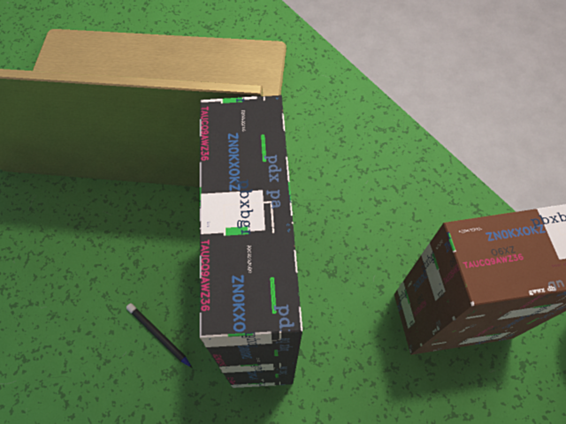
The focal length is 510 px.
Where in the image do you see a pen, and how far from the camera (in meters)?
(158,335), 0.464 meters

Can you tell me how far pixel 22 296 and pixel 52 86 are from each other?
0.23 meters

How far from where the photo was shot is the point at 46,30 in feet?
2.11

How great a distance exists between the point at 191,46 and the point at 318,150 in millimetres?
209

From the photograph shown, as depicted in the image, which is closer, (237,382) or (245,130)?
(245,130)

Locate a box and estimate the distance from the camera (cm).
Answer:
(248, 243), 28.8 cm

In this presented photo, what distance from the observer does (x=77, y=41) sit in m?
0.62

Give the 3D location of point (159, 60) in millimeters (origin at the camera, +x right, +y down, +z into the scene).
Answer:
(-149, -183, 604)

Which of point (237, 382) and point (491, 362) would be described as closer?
point (237, 382)

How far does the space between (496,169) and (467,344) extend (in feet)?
3.79

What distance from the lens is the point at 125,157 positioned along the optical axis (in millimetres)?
480

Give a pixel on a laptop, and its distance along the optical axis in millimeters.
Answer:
[93, 107], 391 millimeters

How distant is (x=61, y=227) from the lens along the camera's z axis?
0.52 metres

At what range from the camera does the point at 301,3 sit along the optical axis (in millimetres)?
1796

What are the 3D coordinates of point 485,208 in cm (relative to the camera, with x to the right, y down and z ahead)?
(20.8, -0.4, 53.3)

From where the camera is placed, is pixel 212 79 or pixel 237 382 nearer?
pixel 237 382

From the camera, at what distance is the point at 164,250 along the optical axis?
1.670 feet

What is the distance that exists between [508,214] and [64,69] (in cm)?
51.4

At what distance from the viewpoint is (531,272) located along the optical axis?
1.078ft

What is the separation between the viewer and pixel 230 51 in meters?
0.61
